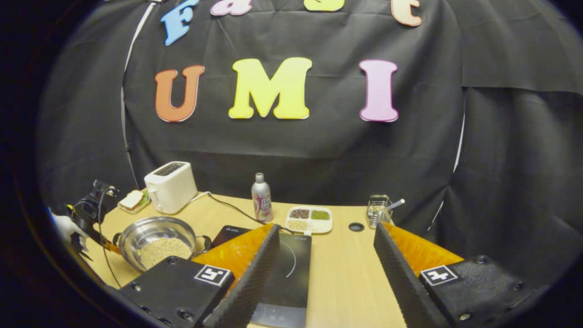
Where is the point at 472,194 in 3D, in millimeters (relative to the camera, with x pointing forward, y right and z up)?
(559, 749, -172)

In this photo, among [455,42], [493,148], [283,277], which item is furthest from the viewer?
[455,42]

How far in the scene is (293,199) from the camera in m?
0.912

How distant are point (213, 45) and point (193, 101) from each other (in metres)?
0.322

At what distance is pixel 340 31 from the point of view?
2.187ft

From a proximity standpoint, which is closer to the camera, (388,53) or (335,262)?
(335,262)

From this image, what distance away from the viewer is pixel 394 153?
2.488ft

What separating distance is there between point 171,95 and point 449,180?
1482 mm

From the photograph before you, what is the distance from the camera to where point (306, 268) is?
397mm

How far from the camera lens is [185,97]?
81.2 cm

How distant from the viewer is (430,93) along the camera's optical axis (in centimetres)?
64.6

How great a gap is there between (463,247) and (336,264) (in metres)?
0.653

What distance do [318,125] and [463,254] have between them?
0.951 meters

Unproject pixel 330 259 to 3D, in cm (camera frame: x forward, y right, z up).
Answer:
(46.8, 9.2, -29.4)

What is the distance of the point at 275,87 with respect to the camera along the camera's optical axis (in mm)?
783

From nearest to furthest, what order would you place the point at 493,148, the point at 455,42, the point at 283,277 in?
the point at 283,277
the point at 493,148
the point at 455,42

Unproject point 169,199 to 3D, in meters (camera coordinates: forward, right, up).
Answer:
(0.633, -0.472, -0.159)

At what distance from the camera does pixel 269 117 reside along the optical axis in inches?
32.25

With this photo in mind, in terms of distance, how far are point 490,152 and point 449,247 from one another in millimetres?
550

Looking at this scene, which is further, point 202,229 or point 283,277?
point 202,229

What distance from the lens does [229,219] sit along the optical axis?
2.219ft

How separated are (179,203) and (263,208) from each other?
1.204 ft
